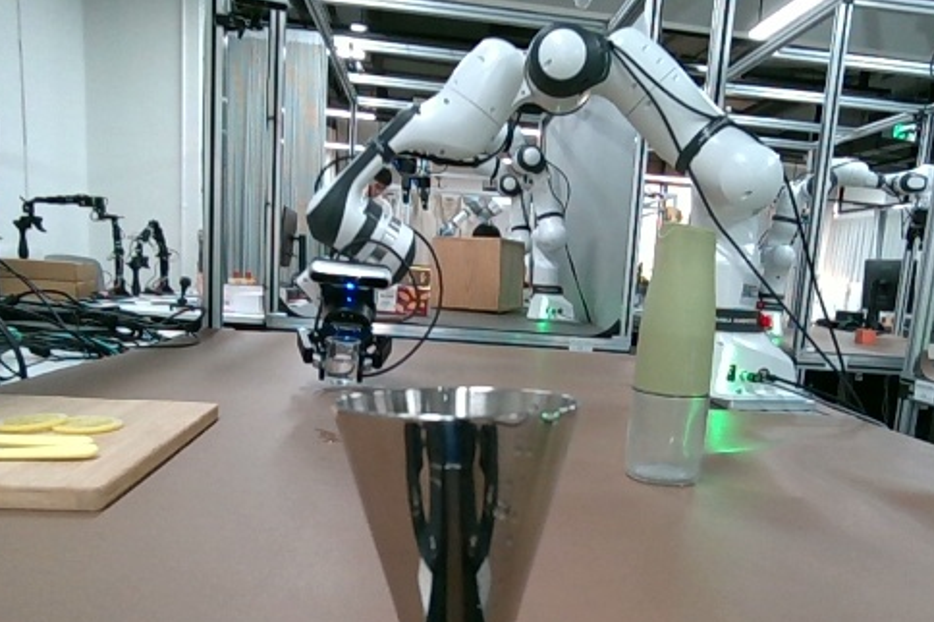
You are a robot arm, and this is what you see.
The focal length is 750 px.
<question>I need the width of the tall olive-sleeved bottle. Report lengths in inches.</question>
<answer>About 2.6 inches</answer>
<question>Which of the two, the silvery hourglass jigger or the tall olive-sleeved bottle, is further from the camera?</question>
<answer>The tall olive-sleeved bottle</answer>
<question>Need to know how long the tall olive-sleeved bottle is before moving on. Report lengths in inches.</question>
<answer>About 9.2 inches</answer>
